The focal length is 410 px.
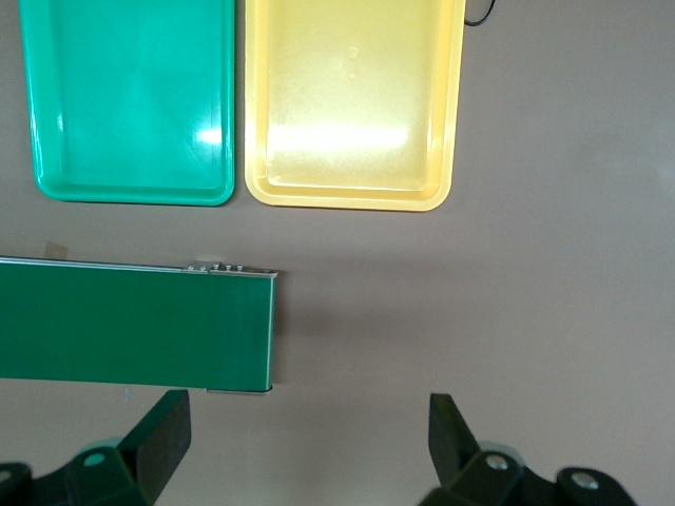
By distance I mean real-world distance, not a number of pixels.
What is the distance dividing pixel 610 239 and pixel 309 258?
16.65 inches

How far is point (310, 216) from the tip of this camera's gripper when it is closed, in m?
0.406

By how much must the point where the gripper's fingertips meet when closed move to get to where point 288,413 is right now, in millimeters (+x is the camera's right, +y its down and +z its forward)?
(-65, 174, 434)

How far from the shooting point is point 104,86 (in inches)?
20.44

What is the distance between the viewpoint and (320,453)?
609mm

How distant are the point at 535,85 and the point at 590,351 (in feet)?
1.269

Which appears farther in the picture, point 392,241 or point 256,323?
point 392,241

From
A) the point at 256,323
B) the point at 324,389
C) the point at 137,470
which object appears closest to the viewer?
the point at 137,470

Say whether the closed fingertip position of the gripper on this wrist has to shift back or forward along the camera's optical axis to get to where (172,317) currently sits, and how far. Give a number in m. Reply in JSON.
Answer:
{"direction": "forward", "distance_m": 0.336}

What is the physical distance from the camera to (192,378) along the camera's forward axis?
512mm

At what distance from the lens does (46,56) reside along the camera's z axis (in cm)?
50.6

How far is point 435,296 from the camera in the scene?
22.65 inches

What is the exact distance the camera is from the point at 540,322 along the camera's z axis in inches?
23.08

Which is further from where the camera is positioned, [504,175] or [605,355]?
[605,355]

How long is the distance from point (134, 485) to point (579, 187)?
614mm

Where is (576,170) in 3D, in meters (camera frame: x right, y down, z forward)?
(0.322, -0.115, 0.553)

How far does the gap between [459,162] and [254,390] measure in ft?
1.320

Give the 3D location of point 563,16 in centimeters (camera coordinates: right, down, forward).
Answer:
(28.8, -30.8, 52.1)

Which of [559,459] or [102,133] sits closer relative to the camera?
[102,133]

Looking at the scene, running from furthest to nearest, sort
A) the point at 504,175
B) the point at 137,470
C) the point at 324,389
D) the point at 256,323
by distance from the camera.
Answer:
the point at 324,389
the point at 504,175
the point at 256,323
the point at 137,470

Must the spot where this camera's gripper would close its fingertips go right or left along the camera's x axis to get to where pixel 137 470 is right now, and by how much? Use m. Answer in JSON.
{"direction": "left", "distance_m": 0.046}

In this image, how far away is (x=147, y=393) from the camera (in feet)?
1.916

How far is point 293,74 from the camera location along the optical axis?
0.523m

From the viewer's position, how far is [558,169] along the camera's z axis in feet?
1.810

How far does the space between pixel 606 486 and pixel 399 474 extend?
59.8cm

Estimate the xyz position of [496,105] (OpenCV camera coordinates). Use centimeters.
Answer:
(20.6, -19.7, 53.6)

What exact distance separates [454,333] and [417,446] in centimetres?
18.4
